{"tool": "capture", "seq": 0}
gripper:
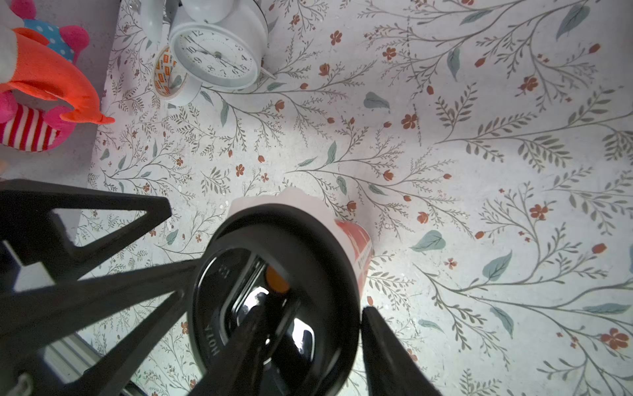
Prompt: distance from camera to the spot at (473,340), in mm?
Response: 217mm.

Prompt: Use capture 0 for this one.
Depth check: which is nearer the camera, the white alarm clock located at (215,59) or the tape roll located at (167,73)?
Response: The white alarm clock.

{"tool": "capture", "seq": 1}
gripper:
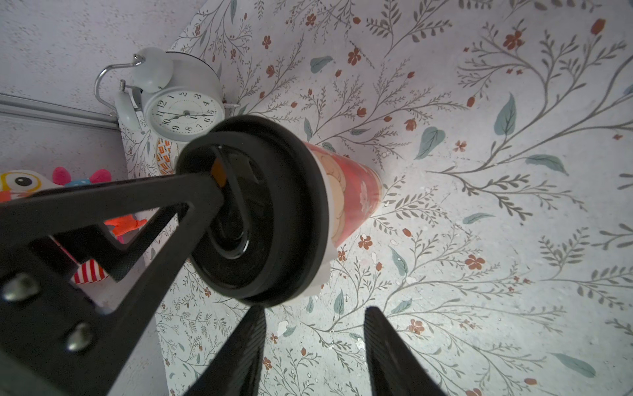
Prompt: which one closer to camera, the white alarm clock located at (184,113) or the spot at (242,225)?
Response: The spot at (242,225).

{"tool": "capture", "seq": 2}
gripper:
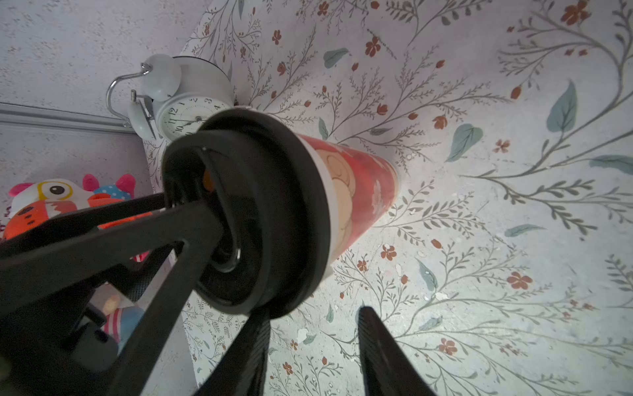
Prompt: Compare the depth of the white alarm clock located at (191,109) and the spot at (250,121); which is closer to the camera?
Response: The spot at (250,121).

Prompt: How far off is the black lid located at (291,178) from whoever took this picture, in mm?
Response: 83mm.

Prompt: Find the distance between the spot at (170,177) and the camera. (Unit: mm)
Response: 99mm.

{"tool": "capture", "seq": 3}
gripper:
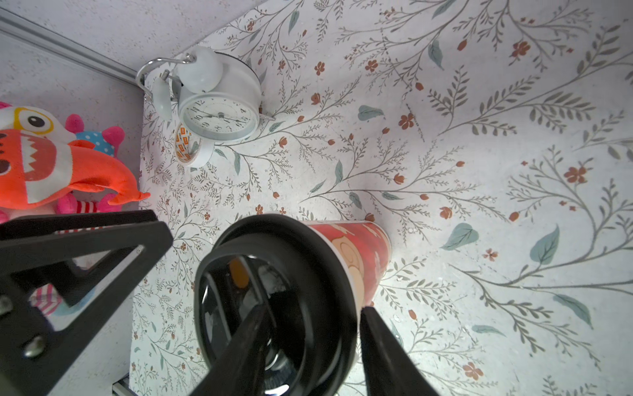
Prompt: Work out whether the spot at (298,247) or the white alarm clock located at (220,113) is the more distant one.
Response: The white alarm clock located at (220,113).

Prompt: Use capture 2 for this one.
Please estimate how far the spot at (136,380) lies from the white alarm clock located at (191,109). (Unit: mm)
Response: 294mm.

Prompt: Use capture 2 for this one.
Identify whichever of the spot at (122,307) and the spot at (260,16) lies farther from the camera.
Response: The spot at (122,307).

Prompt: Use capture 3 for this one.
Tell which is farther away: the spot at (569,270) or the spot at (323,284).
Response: The spot at (569,270).

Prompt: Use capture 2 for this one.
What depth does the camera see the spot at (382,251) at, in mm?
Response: 244mm.

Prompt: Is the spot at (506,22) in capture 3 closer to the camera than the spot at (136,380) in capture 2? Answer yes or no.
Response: No.

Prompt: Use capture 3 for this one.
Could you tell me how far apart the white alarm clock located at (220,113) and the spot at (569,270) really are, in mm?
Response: 397mm.

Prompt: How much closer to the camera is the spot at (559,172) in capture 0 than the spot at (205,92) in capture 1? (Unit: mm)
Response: 99mm.

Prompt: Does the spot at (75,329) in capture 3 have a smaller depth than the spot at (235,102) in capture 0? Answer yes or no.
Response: Yes.

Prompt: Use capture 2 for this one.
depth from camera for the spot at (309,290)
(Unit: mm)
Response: 85mm.

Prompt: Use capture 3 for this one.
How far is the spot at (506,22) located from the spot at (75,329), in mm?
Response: 373mm.

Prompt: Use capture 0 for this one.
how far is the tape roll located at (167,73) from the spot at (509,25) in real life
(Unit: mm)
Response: 492mm.

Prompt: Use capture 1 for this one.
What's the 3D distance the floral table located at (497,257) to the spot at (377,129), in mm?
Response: 161mm.

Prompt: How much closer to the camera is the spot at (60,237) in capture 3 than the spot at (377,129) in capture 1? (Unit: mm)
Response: 156mm.

